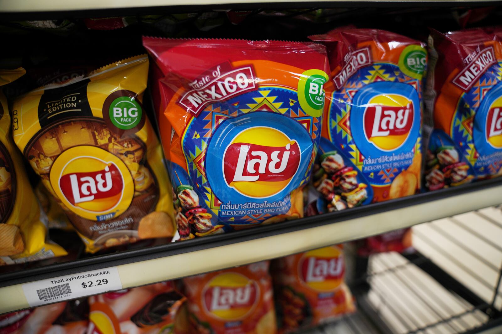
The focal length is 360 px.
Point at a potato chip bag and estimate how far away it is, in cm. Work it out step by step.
Location: (239, 128)
Edges: (232, 229), (245, 41)
Size in the image = sqrt((245 - 232)^2 + (229 - 41)^2) = 188 px
Physical size: about 18.2 cm
Distance from the camera = focal length * physical size / size in the image = 360 * 18.2 / 188 = 34.9 cm
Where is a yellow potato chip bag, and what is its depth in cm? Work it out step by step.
Location: (98, 154)
Edges: (68, 80), (136, 240)
Size in the image = sqrt((136 - 68)^2 + (240 - 80)^2) = 174 px
Physical size: about 17.1 cm
Distance from the camera = focal length * physical size / size in the image = 360 * 17.1 / 174 = 35.4 cm
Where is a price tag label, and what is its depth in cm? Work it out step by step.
Location: (72, 286)
Edges: (24, 295), (120, 278)
Size in the image = sqrt((120 - 24)^2 + (295 - 278)^2) = 97 px
Physical size: about 8.6 cm
Distance from the camera = focal length * physical size / size in the image = 360 * 8.6 / 97 = 31.9 cm
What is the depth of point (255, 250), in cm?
35.1
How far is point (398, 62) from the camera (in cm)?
41.2
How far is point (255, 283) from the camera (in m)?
0.506
